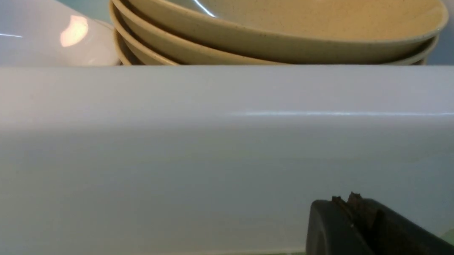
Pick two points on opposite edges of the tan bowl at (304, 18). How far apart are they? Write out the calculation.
Physical span ≈ 17.3 cm
Edges: (150, 19), (447, 19)
Span in pixels = 447 − 150 = 297 px
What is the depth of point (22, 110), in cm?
12.8
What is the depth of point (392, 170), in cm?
17.4
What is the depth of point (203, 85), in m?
0.143
